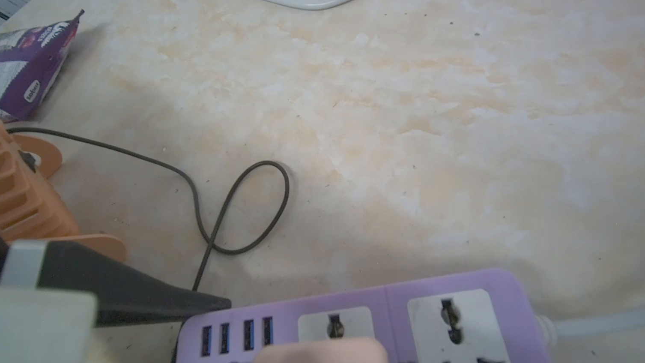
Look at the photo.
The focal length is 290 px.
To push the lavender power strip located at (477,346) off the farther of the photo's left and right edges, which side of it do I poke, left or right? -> right
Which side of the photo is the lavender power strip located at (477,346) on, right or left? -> right
